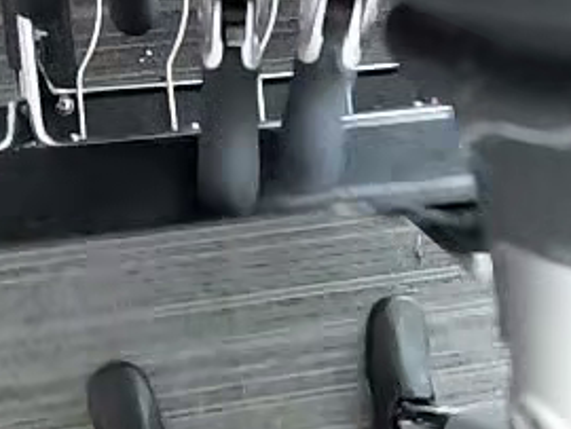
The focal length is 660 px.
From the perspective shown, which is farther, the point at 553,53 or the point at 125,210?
the point at 125,210

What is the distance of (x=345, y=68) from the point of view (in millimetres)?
146

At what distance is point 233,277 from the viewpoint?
2.391ft

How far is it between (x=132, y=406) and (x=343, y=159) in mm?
592

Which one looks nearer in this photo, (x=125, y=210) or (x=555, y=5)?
(x=555, y=5)

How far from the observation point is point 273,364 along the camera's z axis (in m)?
0.741

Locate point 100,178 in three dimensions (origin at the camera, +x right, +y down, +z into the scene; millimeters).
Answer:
(-43, -8, 147)

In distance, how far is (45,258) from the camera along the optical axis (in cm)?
68.2

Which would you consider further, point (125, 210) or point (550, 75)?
point (125, 210)

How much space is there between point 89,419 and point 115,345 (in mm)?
79

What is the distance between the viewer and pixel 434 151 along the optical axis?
0.156 metres

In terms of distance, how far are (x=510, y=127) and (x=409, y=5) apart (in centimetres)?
1.6

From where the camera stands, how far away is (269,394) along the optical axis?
2.430ft

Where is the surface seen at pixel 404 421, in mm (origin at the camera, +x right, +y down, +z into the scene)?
(123, 215, 724)

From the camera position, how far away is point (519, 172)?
0.224 ft

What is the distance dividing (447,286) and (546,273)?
72.7 centimetres

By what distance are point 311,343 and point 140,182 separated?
0.624 metres

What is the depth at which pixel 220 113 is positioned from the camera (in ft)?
0.455

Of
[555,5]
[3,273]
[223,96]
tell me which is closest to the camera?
[555,5]

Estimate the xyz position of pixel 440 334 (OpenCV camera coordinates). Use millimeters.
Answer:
(176, 136, 787)

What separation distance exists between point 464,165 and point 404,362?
0.619 meters

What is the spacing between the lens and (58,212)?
5.80 inches

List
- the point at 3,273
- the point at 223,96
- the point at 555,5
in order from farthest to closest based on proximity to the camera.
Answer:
the point at 3,273 → the point at 223,96 → the point at 555,5
